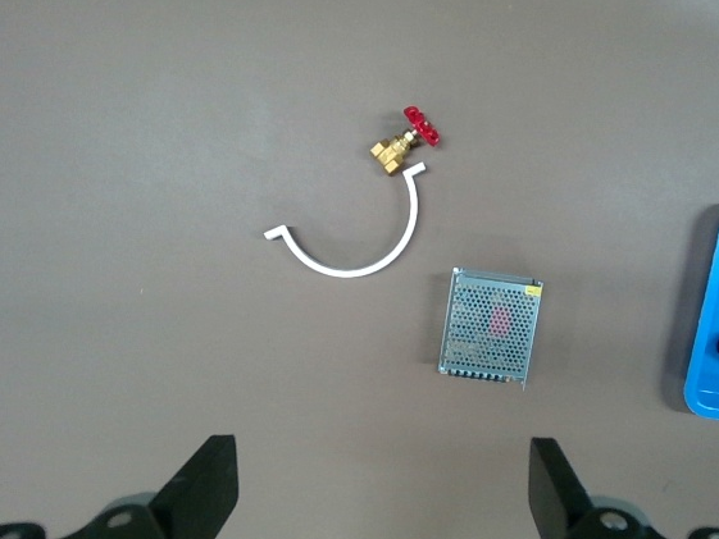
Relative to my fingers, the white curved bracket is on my left.
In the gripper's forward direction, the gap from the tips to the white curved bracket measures 407 millimeters.
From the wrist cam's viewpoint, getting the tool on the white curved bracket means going up.
